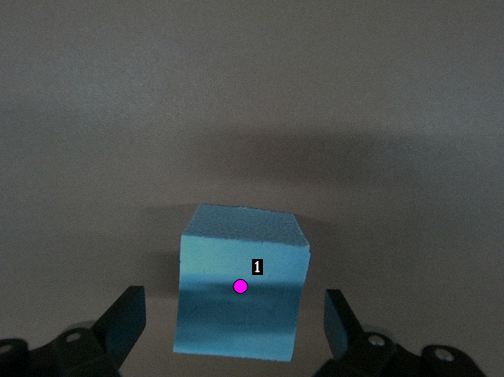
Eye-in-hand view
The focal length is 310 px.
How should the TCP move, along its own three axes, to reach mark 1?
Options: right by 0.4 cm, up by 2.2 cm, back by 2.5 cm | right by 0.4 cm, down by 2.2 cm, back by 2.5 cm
right by 0.4 cm, up by 2.2 cm, back by 2.5 cm
